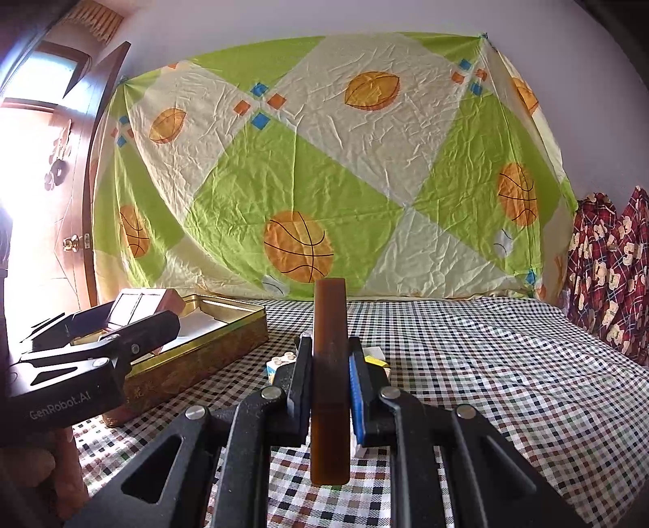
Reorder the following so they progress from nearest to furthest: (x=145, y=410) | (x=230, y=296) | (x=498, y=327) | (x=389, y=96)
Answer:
1. (x=145, y=410)
2. (x=498, y=327)
3. (x=389, y=96)
4. (x=230, y=296)

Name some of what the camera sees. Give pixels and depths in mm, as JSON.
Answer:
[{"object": "desk", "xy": [487, 366], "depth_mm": 252}, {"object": "comb", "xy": [329, 366], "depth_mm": 101}, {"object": "box", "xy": [140, 305], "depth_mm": 131}, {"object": "tin", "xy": [211, 341], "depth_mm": 267}]

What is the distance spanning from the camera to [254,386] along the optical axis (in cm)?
24.7

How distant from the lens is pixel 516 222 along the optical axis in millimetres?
463

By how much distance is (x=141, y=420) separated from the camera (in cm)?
16.1

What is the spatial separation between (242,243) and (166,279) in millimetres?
275

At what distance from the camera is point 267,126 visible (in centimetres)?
49.0

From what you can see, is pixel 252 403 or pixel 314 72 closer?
pixel 252 403

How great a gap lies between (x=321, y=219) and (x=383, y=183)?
155 mm

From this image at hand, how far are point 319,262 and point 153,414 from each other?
1.409 feet

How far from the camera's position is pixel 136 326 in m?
0.101

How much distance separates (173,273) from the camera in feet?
1.950

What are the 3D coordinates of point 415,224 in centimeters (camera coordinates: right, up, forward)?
(19.0, 11.8, 50.3)

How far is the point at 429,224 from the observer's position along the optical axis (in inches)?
19.67

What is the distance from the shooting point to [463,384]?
227mm

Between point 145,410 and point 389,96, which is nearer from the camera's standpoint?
point 145,410

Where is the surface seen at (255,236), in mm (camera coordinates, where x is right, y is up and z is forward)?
(-162, 98, 540)

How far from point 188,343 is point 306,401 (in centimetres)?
21.5
